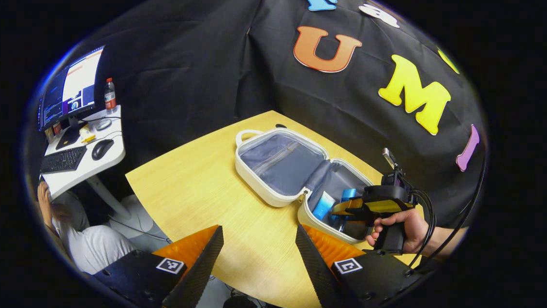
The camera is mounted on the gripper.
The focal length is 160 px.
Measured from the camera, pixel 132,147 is 56cm away.
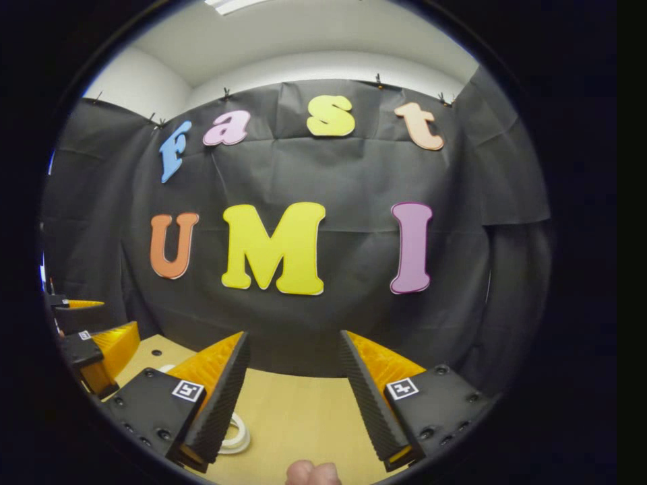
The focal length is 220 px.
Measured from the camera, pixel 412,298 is 68cm away.
